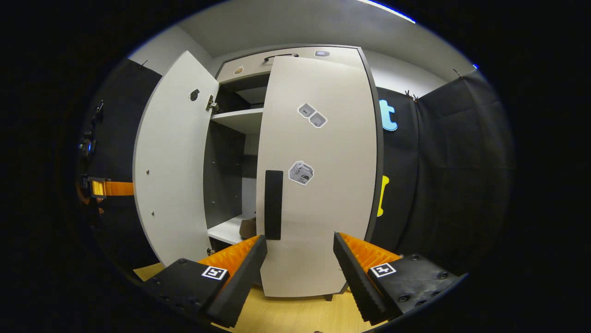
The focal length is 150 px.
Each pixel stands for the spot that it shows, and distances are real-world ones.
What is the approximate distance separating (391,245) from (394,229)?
16.5cm

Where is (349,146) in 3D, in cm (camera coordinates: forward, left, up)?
(28.7, -10.7, 5.5)

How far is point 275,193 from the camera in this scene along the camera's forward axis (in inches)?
11.21

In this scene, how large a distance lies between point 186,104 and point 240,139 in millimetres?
352

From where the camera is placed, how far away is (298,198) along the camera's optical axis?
0.956 feet

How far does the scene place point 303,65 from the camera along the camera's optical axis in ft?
0.947

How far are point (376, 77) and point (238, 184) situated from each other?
141.7cm

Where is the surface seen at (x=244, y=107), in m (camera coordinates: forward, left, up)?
(0.636, 0.255, 0.348)

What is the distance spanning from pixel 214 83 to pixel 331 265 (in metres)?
0.745

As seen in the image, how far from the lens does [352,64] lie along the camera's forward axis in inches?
11.31

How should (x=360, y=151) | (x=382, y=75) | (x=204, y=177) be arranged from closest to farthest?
1. (x=360, y=151)
2. (x=204, y=177)
3. (x=382, y=75)

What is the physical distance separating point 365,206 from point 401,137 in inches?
33.59

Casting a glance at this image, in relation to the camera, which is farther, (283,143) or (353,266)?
(283,143)

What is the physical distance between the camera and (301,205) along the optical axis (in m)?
0.291

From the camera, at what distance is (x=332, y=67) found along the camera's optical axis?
287mm

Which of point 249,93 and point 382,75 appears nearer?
point 249,93

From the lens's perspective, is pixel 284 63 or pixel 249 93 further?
pixel 249 93

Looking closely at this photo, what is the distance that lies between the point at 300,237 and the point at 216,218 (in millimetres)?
373

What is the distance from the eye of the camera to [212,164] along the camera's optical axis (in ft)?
1.524

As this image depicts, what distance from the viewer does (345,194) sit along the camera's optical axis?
0.943 ft

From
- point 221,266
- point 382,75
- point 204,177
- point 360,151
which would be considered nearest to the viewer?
point 221,266

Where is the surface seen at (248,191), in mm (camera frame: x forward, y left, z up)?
(671, 231, -111)

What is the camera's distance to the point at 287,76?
0.290 m
